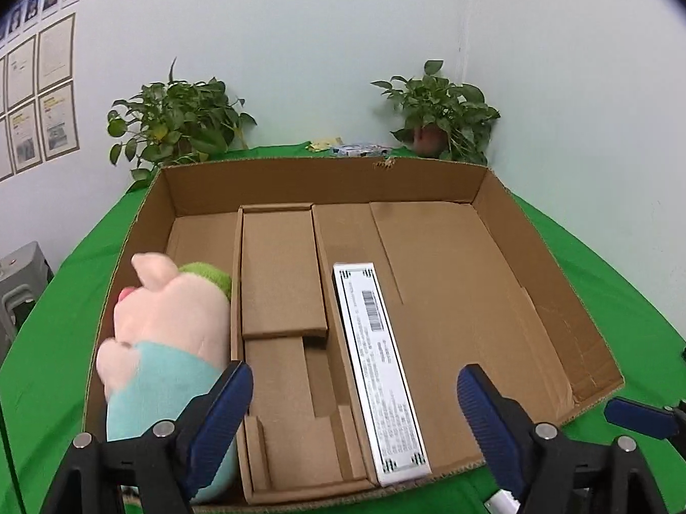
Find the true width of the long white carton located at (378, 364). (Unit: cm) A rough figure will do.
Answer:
roughly 4 cm
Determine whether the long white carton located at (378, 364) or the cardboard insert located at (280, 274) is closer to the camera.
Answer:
That's the long white carton.
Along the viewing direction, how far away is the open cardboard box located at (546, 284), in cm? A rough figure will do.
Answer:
Roughly 32 cm.
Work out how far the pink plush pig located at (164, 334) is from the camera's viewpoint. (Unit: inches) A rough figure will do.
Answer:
Approximately 7 in.
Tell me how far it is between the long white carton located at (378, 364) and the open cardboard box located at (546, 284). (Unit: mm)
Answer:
I'd say 241 mm.
